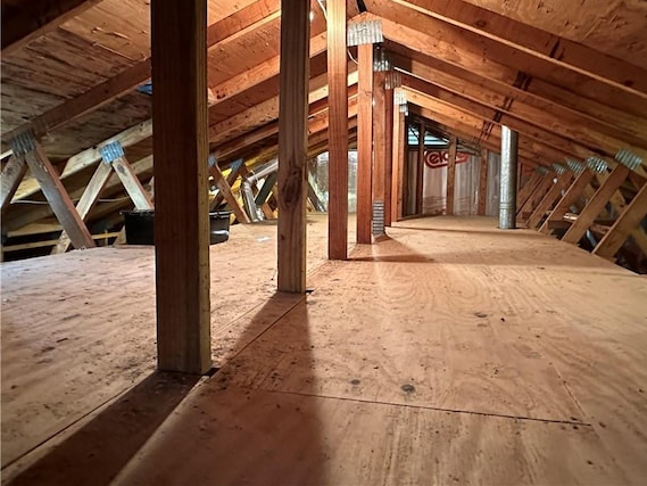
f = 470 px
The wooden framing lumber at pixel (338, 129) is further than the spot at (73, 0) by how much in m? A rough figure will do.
The wooden framing lumber at pixel (338, 129) sits 0.6m further back.

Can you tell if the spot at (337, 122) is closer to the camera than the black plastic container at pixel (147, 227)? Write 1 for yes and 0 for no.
1

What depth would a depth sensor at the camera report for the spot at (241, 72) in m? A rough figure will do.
Around 2.8m.

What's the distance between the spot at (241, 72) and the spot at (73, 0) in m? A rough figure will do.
Somewhere around 1.4m.

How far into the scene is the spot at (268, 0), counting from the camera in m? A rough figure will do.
It's about 2.1m away.

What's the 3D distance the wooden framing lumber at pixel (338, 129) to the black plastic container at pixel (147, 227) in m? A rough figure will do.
It's about 1.3m.

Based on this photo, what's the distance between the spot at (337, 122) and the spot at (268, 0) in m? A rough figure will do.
It's about 0.6m.

